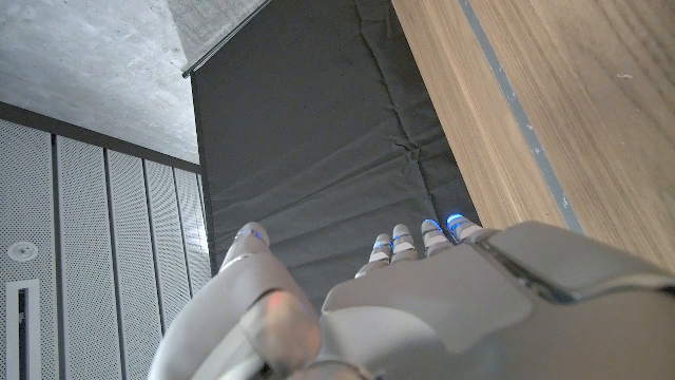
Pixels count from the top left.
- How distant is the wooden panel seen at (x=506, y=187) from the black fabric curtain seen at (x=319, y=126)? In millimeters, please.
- 557 millimetres
